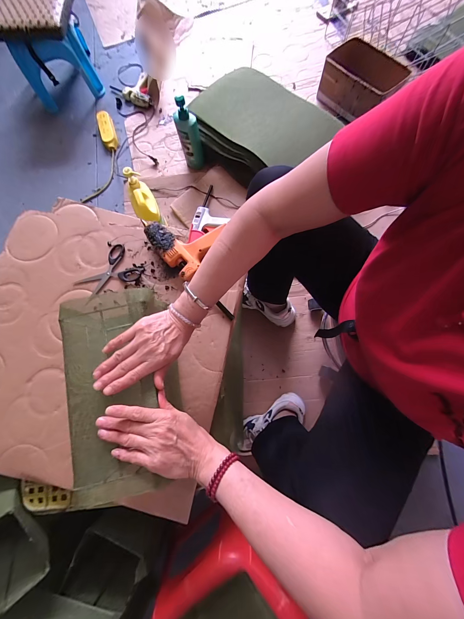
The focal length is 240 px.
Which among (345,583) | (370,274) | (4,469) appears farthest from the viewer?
(4,469)

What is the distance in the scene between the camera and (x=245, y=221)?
33.2 cm

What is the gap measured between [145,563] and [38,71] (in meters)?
1.670

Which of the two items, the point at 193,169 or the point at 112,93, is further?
the point at 112,93

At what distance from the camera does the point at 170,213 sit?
0.939 meters

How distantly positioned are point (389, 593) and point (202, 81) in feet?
5.270

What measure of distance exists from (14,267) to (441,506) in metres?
1.296

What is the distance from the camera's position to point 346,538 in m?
0.262

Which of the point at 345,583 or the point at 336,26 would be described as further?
the point at 336,26

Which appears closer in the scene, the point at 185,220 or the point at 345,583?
the point at 345,583

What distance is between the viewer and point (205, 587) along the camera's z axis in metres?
0.440

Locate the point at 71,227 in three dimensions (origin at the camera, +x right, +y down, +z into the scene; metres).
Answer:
(-0.378, -0.192, 0.559)

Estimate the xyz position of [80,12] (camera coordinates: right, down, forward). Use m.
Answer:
(-0.738, -1.449, 1.158)

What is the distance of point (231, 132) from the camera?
0.834 metres

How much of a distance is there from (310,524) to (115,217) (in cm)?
66.6

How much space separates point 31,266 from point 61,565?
0.668m

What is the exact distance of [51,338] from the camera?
503mm

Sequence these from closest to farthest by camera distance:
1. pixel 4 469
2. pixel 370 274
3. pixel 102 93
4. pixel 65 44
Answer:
pixel 370 274 → pixel 4 469 → pixel 65 44 → pixel 102 93

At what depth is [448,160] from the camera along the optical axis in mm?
180

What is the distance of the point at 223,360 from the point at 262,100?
0.961 meters

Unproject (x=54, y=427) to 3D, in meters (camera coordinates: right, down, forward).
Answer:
(-0.348, 0.231, 0.464)

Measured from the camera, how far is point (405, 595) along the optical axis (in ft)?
0.623

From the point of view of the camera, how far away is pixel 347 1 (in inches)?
42.75
